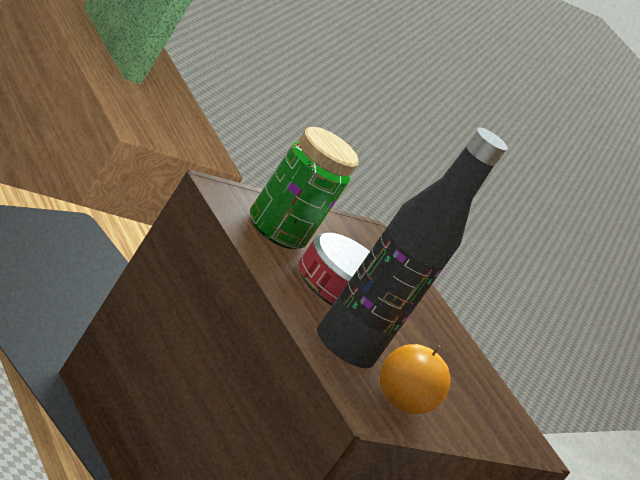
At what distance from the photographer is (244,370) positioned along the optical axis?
5.430ft

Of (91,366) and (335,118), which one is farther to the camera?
(335,118)

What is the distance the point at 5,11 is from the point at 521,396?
1493mm

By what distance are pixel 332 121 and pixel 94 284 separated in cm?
319.1

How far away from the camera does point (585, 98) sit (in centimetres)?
690.4

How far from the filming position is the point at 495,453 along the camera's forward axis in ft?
5.417

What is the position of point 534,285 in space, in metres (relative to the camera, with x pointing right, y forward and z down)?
(0.573, 5.051, 0.122)

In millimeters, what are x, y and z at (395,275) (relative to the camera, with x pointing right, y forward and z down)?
(64, 1598, 30)

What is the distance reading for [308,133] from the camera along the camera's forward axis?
172.5 cm

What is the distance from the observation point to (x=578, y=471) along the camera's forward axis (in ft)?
10.145

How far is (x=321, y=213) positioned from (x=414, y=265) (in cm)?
17.4

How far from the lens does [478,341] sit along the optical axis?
14.874 feet

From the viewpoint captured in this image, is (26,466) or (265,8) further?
(265,8)

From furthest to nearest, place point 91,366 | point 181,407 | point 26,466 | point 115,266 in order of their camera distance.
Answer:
point 26,466
point 115,266
point 91,366
point 181,407

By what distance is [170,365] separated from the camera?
1737mm

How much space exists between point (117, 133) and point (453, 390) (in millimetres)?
1806

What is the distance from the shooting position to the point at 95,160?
11.320 ft
